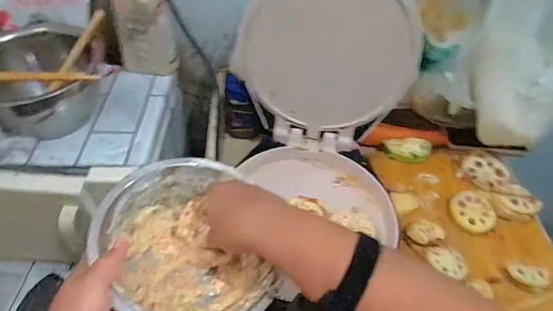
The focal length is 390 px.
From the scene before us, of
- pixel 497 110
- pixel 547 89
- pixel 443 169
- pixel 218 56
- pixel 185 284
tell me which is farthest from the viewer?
pixel 218 56

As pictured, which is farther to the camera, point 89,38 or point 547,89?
point 89,38

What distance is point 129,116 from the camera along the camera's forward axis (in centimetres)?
66.6

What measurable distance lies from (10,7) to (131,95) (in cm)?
22.9

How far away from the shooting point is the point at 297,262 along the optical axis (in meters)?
0.35

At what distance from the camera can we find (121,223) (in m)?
0.44

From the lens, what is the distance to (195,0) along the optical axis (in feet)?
2.27

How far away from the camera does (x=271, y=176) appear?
0.66m

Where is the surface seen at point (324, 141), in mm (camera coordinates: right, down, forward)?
(85, -25, 685)

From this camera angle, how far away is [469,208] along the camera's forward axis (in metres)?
0.64

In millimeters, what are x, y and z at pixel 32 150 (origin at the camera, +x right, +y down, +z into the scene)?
(-386, -7, 614)

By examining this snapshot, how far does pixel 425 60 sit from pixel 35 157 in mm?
637

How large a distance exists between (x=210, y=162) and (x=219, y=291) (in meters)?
0.16

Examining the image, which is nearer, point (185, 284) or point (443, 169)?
point (185, 284)

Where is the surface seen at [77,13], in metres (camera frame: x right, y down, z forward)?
(-0.342, -0.244, 0.667)

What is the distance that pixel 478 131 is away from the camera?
2.171ft

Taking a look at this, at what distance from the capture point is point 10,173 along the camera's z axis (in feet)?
1.92

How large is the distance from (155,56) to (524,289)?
2.359ft

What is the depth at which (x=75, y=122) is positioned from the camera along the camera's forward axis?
65.4 centimetres

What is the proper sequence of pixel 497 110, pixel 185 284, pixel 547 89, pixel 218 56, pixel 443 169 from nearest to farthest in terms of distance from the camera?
1. pixel 185 284
2. pixel 547 89
3. pixel 497 110
4. pixel 443 169
5. pixel 218 56

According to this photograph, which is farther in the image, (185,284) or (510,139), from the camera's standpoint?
(510,139)

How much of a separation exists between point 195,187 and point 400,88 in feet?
1.21

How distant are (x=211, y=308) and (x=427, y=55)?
49.0cm
